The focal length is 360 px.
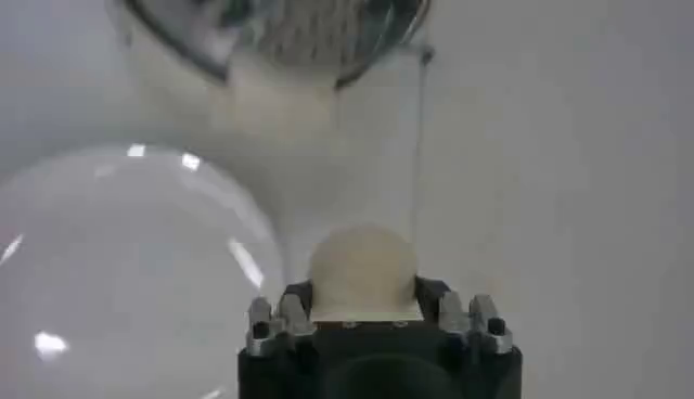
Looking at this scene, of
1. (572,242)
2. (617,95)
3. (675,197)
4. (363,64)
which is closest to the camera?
(363,64)

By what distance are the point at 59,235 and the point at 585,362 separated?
3.174ft

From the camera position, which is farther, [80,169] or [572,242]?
[572,242]

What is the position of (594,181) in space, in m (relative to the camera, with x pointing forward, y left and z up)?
(0.823, -0.577, 0.054)

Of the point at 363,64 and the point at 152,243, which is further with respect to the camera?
the point at 152,243

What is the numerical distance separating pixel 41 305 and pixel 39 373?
64 mm

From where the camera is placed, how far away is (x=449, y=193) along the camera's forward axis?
1.997 feet

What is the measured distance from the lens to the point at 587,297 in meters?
0.787

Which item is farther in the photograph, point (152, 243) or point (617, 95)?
point (617, 95)

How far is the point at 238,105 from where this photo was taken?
0.259 metres

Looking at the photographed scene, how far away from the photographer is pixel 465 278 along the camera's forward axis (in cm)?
61.5

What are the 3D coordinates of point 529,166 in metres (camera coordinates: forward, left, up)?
(0.714, -0.366, 0.078)

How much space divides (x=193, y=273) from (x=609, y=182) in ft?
3.088

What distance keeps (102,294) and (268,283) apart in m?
0.173

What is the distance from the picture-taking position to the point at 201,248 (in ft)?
1.341

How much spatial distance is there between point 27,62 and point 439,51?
1.831 feet

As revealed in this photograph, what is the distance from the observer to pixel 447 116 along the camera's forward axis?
2.017ft

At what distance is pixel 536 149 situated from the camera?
0.728 m

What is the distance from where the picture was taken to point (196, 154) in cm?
41.6

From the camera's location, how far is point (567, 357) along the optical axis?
74.2cm

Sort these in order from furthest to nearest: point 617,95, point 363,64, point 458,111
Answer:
point 617,95 → point 458,111 → point 363,64

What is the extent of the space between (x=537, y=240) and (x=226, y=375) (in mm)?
619

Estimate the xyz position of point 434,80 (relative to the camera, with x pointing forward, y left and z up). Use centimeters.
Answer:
(60.3, -14.5, 21.2)
